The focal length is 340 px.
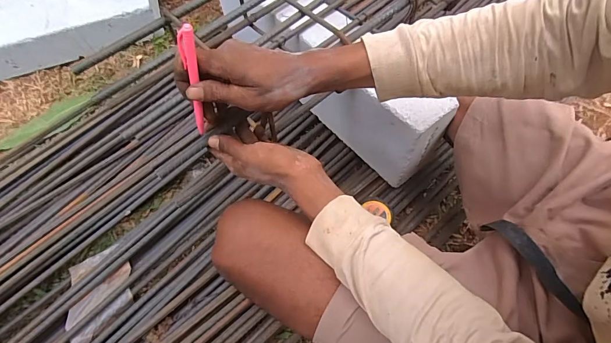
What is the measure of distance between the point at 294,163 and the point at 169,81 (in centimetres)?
60.6

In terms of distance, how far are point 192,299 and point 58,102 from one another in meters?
0.679

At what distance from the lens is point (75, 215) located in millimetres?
717

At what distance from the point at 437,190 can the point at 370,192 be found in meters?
0.152

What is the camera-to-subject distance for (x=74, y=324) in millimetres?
602

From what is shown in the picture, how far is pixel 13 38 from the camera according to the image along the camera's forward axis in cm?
89.0

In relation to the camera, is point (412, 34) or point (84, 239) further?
point (84, 239)

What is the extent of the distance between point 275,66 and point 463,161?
363 millimetres

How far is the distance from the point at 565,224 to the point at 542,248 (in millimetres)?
59

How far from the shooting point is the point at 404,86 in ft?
1.190

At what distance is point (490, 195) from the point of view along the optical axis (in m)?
0.518

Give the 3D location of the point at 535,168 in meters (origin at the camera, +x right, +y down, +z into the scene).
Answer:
(0.321, -0.004, 0.476)

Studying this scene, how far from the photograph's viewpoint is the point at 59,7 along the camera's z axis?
932mm

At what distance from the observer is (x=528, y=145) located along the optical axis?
48.6 centimetres

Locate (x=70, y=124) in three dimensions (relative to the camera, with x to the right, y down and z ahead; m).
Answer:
(-0.596, -0.120, 0.867)

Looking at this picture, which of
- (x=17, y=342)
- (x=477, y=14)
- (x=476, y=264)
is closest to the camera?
(x=477, y=14)

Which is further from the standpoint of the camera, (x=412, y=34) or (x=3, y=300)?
(x=3, y=300)

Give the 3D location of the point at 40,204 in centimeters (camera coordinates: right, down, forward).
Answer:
(-58.4, 7.2, 75.2)

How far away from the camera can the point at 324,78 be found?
0.355 meters

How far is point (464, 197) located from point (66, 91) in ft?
3.298

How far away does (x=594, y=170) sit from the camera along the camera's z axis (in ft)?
1.422

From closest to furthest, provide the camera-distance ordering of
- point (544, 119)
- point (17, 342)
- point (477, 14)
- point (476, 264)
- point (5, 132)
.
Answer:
point (477, 14) < point (476, 264) < point (544, 119) < point (17, 342) < point (5, 132)
